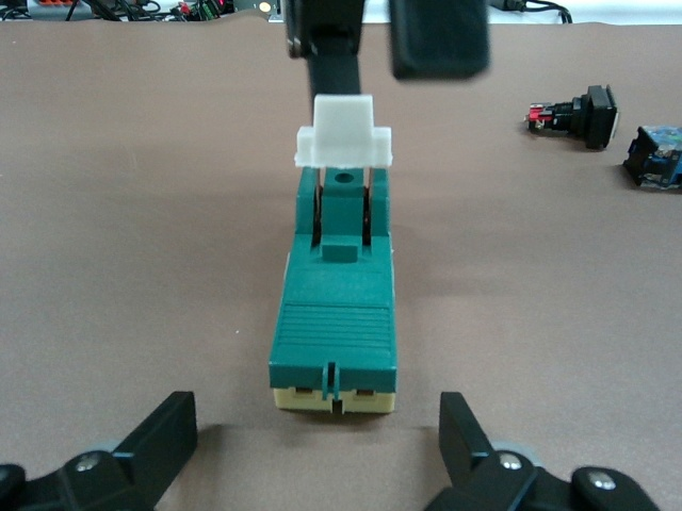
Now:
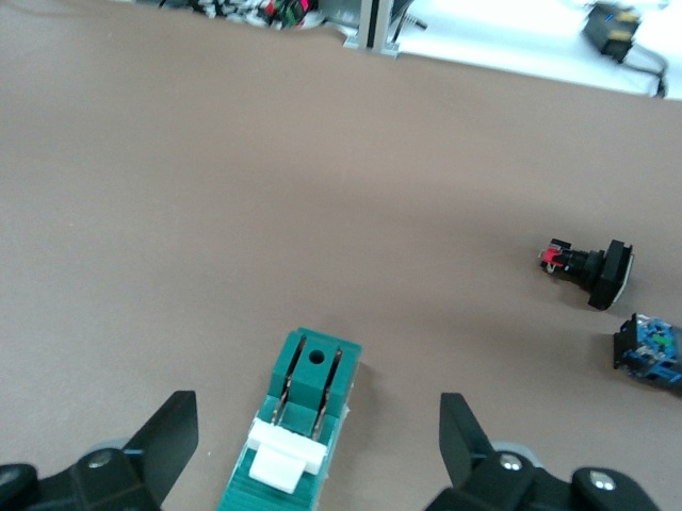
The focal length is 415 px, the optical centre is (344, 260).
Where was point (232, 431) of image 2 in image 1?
[258, 307]
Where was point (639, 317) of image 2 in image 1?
[645, 128]
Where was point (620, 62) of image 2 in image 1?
[522, 10]
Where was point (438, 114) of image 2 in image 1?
[379, 53]
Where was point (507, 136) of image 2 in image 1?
hidden
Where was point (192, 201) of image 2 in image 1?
[145, 139]
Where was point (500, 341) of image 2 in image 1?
[519, 185]
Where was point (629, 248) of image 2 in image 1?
[607, 88]
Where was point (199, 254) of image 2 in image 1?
[167, 175]
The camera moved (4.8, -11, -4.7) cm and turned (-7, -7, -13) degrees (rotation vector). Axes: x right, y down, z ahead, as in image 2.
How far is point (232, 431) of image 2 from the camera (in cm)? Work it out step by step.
In image 1: (258, 307)
Lens distortion: small
Without the rotation = (258, 307) rotated by (7, 7, 13) degrees = (307, 242)
Shift in y = 242 - 431 = -189 px
Pixels from centre = 242 - 260 = -18 px
Depth = (focal length × move down - pixels from centre × move ahead) / shift = (415 × (-11) - (-18) × (-4.7)) / (-189) = (-4565 - 84.6) / (-189) = -4649.6 / (-189) = 24.6 cm
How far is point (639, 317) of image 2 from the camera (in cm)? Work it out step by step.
In image 1: (645, 128)
Lens distortion: small
Without the rotation = (645, 128) rotated by (7, 7, 13) degrees = (778, 142)
Shift in y = 142 - 317 = -175 px
Pixels from centre = 142 - 260 = -118 px
Depth = (focal length × move down - pixels from centre × move ahead) / shift = (415 × (-11) - (-118) × (-4.7)) / (-175) = (-4565 - 554.6) / (-175) = -5119.6 / (-175) = 29.3 cm
